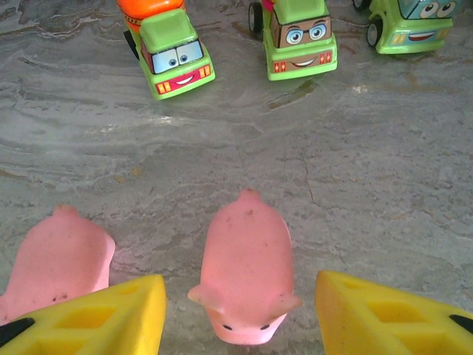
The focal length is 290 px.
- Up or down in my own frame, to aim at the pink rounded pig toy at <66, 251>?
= up
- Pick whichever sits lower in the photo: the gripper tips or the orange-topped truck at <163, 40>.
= the gripper tips
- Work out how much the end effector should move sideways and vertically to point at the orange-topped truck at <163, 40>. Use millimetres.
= 29 left / 73 up
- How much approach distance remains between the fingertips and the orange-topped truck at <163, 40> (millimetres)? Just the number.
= 51
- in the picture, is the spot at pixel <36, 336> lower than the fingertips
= yes
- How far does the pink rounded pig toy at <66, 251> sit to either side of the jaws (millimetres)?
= 57 left
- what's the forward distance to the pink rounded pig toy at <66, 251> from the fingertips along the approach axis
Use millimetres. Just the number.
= 5
